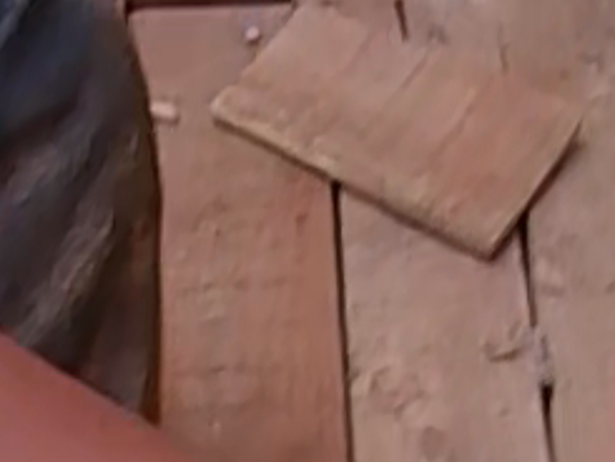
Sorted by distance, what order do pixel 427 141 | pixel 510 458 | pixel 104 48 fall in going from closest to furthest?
1. pixel 104 48
2. pixel 510 458
3. pixel 427 141

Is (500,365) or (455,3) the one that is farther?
(455,3)

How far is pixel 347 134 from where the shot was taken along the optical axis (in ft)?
2.01

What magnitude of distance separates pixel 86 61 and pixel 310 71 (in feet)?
0.91

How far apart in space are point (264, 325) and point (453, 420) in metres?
0.08

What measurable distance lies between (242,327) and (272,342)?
0.01 m

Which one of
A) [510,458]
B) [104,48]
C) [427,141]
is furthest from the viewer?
[427,141]

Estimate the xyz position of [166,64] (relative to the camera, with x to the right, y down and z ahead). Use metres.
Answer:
(-0.057, -0.068, 0.623)

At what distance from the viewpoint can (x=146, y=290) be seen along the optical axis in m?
0.39

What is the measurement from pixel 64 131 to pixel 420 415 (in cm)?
23.8

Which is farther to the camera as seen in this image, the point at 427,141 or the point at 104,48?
the point at 427,141

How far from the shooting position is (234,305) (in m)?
0.56

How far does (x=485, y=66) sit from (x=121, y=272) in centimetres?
29.5

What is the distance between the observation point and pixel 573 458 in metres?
0.53

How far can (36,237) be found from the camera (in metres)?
0.34

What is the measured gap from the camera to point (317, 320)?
0.56 metres

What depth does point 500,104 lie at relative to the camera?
0.61m

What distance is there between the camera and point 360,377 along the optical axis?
54.8cm

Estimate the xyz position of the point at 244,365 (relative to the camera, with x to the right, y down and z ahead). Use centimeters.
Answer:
(-2.3, 4.9, 55.5)

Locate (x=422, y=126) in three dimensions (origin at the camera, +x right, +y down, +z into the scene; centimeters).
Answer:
(4.6, -4.1, 60.9)

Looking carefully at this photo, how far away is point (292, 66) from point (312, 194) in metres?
0.06

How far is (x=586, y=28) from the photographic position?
64.2cm
